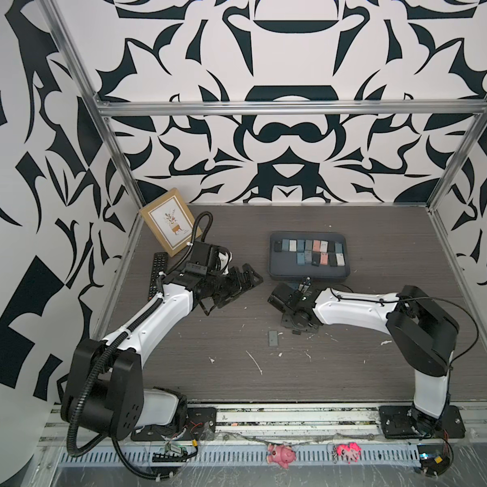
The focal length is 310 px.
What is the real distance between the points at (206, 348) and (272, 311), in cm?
26.2
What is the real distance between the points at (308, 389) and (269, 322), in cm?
21.3
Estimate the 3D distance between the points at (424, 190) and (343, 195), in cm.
31.6
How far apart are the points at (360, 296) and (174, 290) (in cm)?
36.1
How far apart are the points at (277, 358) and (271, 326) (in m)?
0.092
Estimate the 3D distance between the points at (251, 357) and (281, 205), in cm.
60.8
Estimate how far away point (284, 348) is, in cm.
87.6
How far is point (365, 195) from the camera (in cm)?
124.9
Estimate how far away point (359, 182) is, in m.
1.201
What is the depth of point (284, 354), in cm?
86.5
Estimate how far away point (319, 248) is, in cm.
107.8
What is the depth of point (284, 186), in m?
1.217
